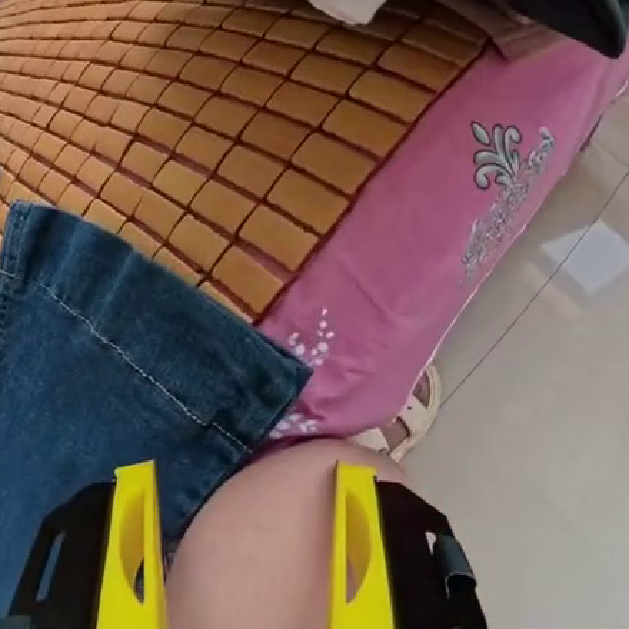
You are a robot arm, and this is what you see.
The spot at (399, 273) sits 23 cm from the camera.
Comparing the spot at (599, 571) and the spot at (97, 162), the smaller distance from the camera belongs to the spot at (97, 162).
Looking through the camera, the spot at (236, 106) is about 25 cm away.
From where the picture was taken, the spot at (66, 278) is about 25 cm away.
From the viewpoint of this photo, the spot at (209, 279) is 23 cm away.
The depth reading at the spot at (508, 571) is 58 cm.
